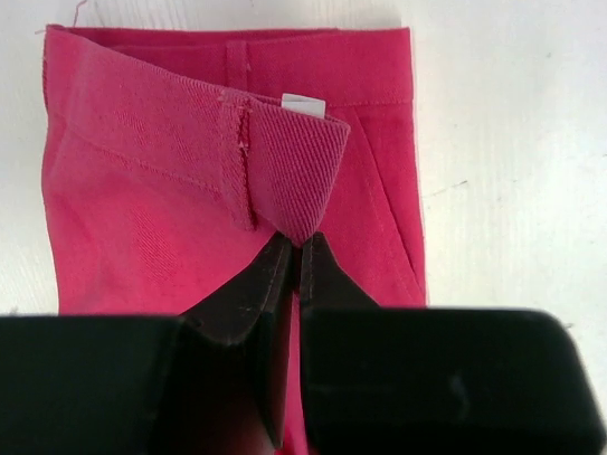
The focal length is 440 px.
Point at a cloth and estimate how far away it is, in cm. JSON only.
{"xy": [179, 163], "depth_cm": 19.4}
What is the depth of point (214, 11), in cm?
24.5
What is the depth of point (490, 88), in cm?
26.5
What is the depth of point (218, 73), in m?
0.242
